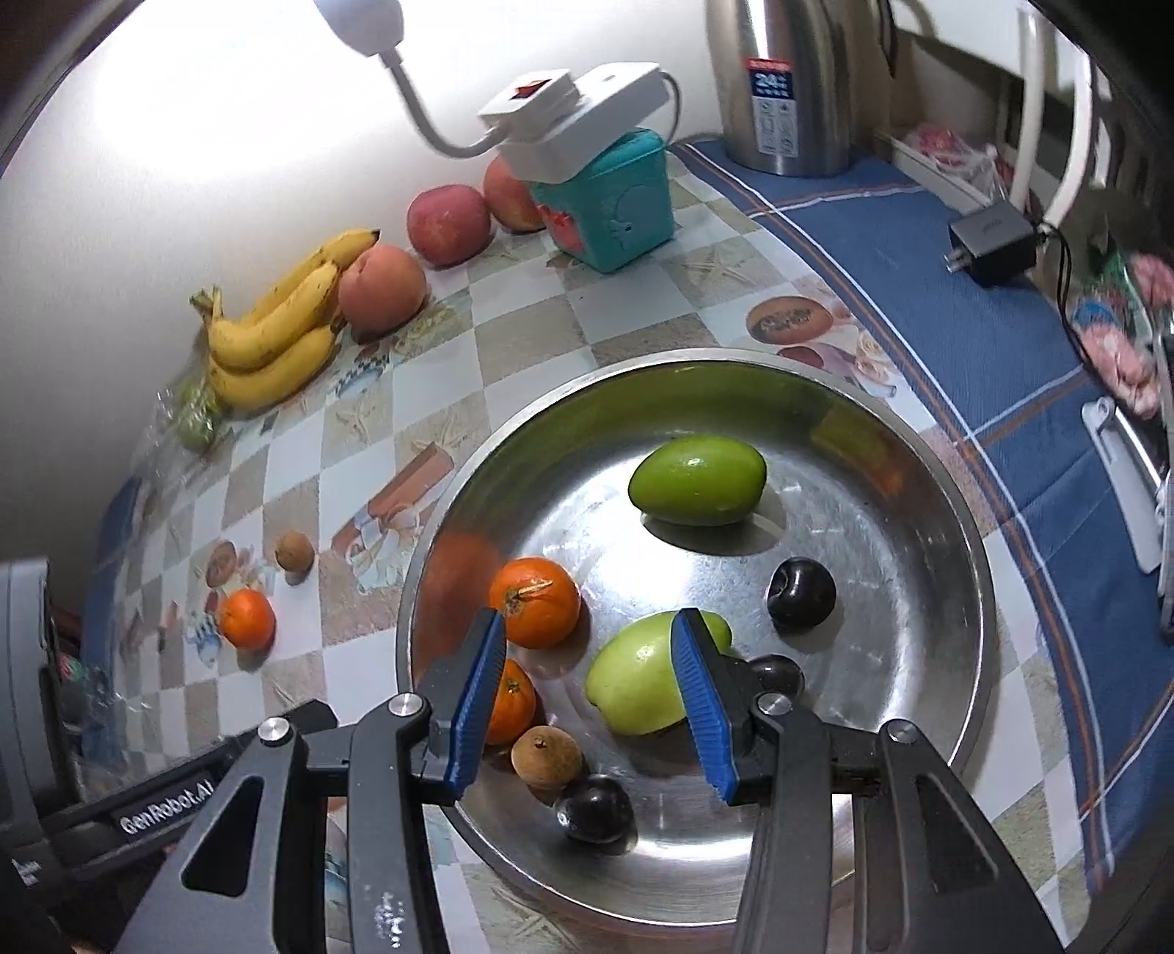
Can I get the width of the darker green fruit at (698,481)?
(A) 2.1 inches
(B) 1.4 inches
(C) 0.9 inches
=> (B)
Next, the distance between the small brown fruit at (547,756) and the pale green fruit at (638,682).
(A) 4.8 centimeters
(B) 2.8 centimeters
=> (A)
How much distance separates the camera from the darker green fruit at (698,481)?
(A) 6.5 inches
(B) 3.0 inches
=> (A)
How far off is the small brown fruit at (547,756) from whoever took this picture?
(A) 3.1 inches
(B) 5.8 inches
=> (B)
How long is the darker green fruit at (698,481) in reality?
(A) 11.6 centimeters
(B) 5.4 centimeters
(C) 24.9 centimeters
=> (B)
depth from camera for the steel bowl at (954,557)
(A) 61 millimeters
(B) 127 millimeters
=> (B)
